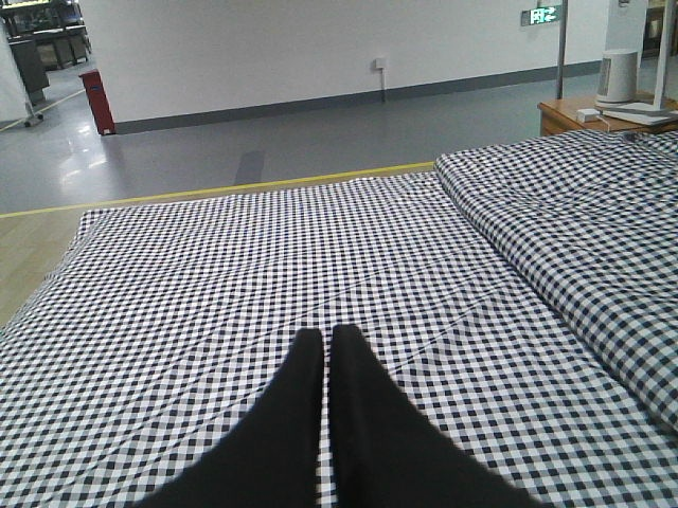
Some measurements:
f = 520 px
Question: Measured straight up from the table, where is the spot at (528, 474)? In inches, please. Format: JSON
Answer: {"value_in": 0}

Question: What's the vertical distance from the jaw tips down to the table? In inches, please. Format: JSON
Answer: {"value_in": 18}

